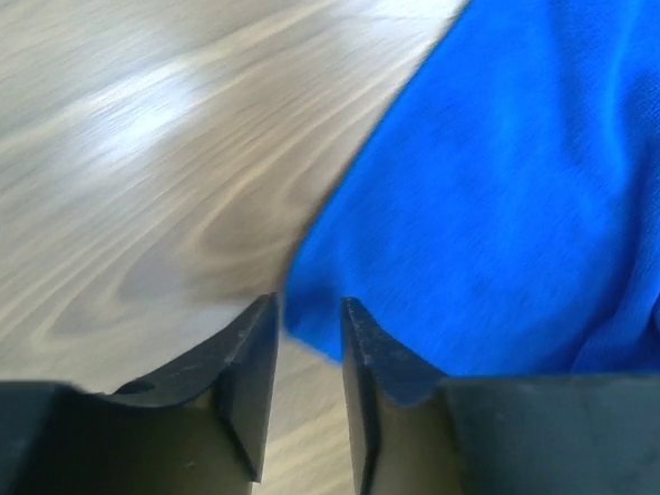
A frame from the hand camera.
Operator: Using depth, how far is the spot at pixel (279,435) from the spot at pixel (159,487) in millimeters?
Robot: 137 millimetres
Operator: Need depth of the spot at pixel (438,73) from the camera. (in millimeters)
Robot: 140 millimetres
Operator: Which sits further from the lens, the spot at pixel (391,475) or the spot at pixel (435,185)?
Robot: the spot at pixel (435,185)
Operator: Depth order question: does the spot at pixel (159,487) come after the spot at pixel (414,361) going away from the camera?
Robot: no
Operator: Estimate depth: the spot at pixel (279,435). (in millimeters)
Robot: 184 millimetres
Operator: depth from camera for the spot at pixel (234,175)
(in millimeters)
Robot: 141 millimetres
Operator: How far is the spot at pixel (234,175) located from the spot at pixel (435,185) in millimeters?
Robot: 69 millimetres
